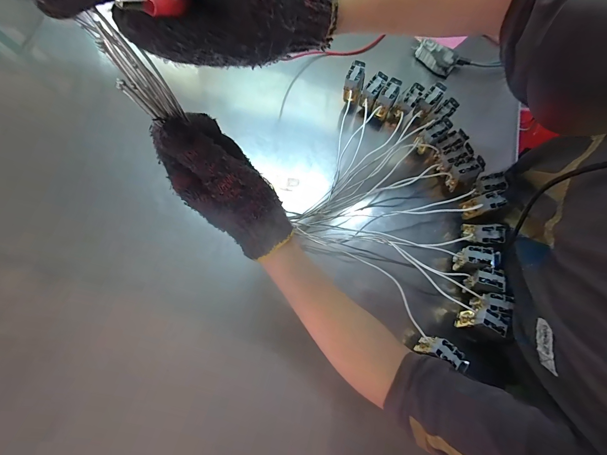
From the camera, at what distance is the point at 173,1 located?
0.14 metres

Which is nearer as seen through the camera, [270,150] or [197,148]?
[197,148]

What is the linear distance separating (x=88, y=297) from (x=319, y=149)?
881mm

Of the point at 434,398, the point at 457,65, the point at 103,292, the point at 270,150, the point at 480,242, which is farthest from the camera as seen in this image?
the point at 270,150

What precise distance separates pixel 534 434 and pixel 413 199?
0.999 ft

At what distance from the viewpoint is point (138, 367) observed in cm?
39.0

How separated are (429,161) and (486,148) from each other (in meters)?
0.10

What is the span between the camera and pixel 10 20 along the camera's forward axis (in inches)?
61.11

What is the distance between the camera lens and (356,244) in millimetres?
421

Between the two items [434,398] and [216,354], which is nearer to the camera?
[434,398]

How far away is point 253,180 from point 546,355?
0.29 meters

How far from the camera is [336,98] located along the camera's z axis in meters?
1.07

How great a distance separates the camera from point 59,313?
1.326 ft

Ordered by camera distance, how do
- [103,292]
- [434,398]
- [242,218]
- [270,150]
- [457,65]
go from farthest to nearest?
[270,150] > [457,65] > [103,292] > [434,398] > [242,218]

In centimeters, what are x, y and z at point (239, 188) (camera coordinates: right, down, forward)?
(-4.9, -3.0, 21.6)

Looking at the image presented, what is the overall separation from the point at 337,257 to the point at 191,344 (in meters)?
0.26

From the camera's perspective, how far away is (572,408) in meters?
0.21

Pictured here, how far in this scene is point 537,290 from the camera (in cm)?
25.5

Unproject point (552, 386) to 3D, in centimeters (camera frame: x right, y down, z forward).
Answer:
(20.8, 13.3, 23.6)

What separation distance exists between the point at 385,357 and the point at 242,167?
0.851 feet

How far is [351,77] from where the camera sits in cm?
43.2

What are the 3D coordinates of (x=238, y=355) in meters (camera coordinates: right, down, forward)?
(-0.100, 0.197, 0.436)

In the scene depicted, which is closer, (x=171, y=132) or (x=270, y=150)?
(x=171, y=132)
